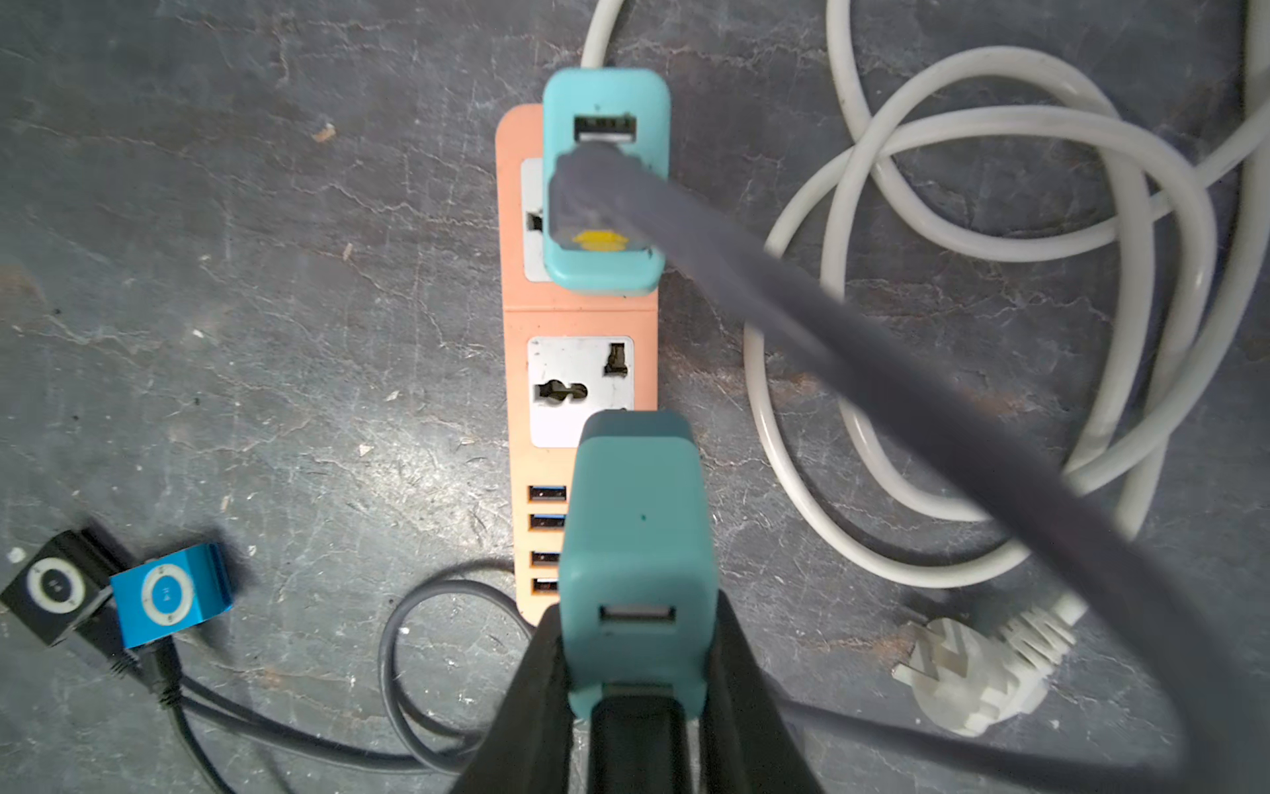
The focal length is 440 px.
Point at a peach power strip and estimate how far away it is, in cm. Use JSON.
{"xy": [579, 343], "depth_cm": 14.0}
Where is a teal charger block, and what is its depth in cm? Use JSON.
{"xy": [637, 558], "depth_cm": 6.8}
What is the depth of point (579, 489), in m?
0.08
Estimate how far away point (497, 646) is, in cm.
19.1
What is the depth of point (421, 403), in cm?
17.6
